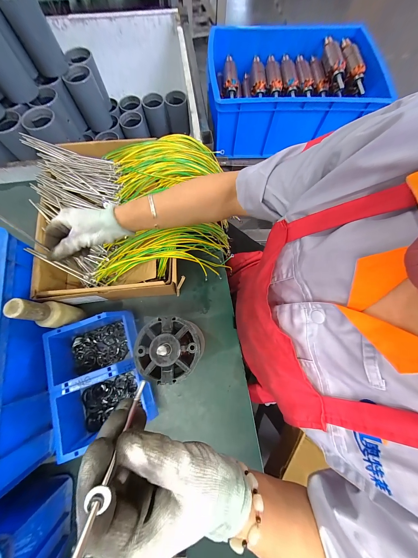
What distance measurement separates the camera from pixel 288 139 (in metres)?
0.611

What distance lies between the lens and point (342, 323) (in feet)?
0.640

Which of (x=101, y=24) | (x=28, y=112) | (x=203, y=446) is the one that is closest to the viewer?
(x=203, y=446)

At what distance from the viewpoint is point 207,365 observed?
0.427 m

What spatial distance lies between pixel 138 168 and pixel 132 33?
701 mm

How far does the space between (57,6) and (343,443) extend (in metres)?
3.051

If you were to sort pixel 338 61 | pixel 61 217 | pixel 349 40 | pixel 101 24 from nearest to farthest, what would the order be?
pixel 61 217 < pixel 338 61 < pixel 349 40 < pixel 101 24

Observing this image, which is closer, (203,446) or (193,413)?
(203,446)

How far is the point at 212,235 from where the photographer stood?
47.3 centimetres

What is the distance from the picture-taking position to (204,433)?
39.2 cm

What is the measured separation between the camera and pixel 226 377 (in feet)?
1.381

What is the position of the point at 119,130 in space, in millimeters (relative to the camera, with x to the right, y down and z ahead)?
(-279, -460, 621)

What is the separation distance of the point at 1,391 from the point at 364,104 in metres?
0.980

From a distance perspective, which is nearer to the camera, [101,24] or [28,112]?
[28,112]

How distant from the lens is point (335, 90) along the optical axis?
600 millimetres

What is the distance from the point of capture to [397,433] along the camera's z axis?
6.10 inches

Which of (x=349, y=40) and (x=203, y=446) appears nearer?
(x=203, y=446)

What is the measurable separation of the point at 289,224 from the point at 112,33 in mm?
1063

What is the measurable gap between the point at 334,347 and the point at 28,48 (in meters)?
0.862

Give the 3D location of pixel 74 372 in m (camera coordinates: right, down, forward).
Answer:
(-0.275, 0.191, 0.408)

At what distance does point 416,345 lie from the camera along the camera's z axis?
0.142 metres

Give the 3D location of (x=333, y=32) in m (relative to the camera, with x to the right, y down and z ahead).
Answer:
(0.379, -0.748, 0.608)

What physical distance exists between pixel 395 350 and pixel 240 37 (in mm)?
932
